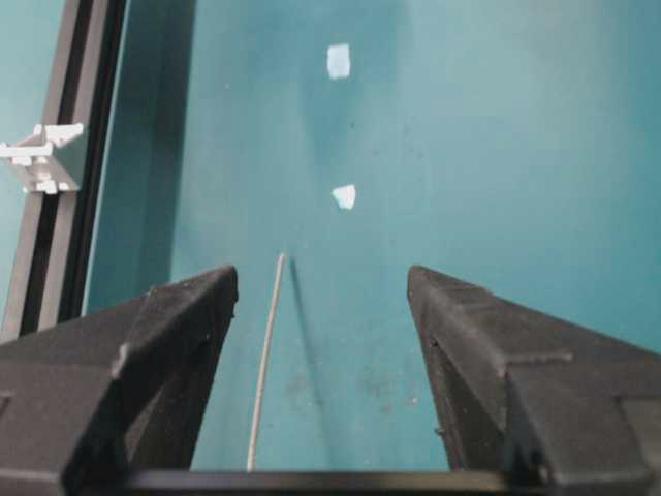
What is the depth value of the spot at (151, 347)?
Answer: 91 mm.
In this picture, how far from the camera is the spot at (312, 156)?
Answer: 302 mm.
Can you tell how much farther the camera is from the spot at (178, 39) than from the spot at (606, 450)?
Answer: 259 mm.
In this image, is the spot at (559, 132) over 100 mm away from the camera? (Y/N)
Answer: Y.
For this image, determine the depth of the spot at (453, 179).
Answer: 296 mm.
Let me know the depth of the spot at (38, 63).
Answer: 323 mm.
